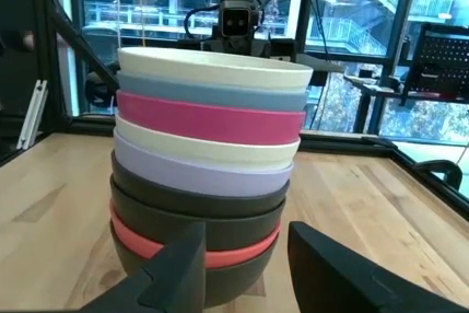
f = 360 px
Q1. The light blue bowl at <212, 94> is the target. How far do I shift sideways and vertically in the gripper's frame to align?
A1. Move the gripper 1.3 cm left and 2.7 cm up.

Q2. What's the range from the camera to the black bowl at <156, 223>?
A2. Estimated at 24.1 cm.

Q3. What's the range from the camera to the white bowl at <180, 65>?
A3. Estimated at 20.6 cm.

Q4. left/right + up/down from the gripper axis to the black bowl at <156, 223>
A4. The sideways and vertical offset from the gripper's axis to the black bowl at <156, 223> is 5.1 cm left and 6.0 cm down.

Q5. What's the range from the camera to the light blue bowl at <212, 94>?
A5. Estimated at 20.8 cm.

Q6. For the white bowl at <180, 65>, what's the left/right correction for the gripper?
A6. It's 3.2 cm left.

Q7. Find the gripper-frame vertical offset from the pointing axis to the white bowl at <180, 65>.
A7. In the gripper frame, the vertical correction needed to align with the white bowl at <180, 65> is 4.3 cm up.

